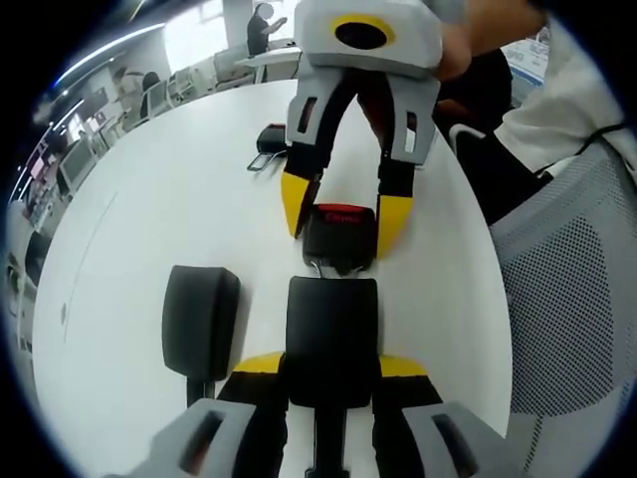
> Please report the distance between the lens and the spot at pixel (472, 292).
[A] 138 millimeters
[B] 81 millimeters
A
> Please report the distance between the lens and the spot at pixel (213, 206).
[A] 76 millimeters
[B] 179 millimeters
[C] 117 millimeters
B
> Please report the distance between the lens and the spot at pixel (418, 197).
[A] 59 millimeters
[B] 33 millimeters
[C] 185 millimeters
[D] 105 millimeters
C
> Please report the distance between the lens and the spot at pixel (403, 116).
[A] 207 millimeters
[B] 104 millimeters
B
